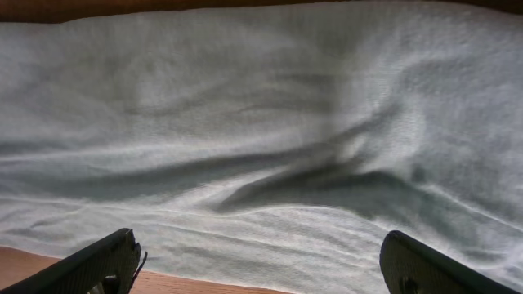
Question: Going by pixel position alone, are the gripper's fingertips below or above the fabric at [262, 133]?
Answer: below

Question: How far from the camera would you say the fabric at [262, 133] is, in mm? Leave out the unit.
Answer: 138

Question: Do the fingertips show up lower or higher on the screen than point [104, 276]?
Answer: higher

